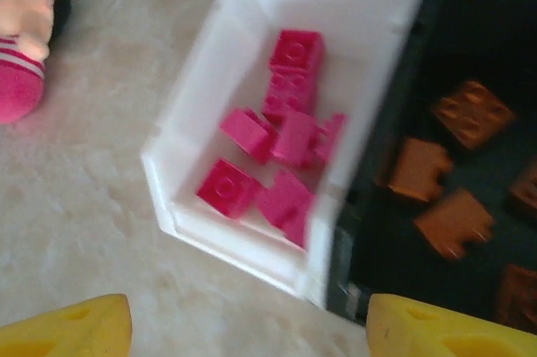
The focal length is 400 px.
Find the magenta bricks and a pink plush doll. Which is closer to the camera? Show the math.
Magenta bricks: at (281, 136), depth: about 25.4 cm
Pink plush doll: at (2, 24), depth: about 37.7 cm
Compare the depths: 25.4 < 37.7
Closer: magenta bricks
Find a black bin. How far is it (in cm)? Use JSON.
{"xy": [489, 20], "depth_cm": 19.9}
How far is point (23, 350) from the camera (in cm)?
7.1
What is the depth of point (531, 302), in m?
0.186
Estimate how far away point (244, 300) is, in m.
0.266
